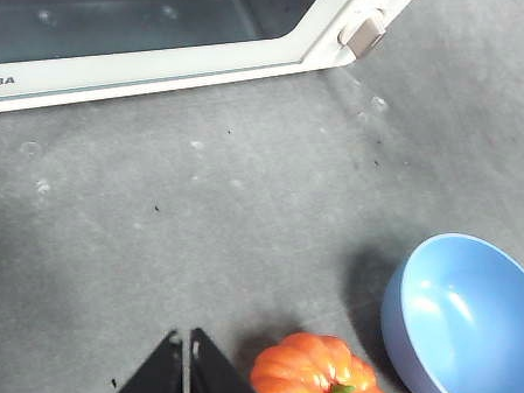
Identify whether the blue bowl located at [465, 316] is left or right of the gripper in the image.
right
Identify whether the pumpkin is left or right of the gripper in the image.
right
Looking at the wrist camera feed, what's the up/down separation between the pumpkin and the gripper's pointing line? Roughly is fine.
12cm down
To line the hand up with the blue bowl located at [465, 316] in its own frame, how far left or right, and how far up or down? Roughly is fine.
22cm right and 15cm down
